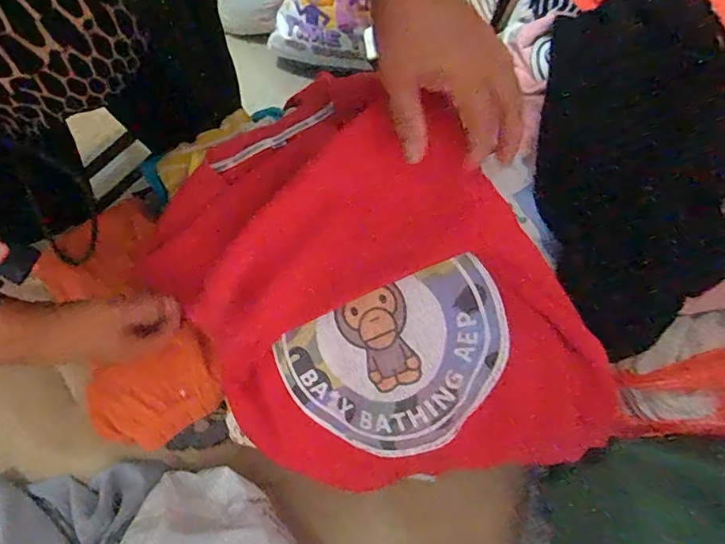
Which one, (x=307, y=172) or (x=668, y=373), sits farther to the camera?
(x=668, y=373)

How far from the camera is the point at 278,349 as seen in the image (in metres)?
0.463

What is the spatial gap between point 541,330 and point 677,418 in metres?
0.220

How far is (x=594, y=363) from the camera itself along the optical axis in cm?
41.1

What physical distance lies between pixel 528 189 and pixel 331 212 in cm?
17.9

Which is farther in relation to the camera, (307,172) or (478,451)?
(478,451)

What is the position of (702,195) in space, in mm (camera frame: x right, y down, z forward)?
(362, -82, 571)

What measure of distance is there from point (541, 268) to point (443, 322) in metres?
0.086

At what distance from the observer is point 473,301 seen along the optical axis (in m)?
0.422

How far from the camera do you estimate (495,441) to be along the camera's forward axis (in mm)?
470

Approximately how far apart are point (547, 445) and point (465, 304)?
0.519 feet

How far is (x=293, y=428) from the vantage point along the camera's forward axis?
0.473 m

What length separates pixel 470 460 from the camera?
1.581ft

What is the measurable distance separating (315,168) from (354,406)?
0.210 meters

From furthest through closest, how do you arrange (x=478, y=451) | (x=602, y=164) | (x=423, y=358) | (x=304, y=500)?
(x=602, y=164)
(x=304, y=500)
(x=478, y=451)
(x=423, y=358)

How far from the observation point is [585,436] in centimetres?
45.4

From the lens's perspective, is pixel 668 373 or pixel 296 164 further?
pixel 668 373

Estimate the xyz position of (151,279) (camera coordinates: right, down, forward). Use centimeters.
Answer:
(-21.2, 0.8, 48.8)

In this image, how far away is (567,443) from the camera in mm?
460

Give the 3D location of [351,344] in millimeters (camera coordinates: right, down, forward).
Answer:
(-10, 64, 443)

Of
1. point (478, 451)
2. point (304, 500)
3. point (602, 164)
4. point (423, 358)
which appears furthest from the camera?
point (602, 164)

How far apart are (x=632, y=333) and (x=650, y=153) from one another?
0.210 meters

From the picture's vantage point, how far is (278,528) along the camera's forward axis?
460mm
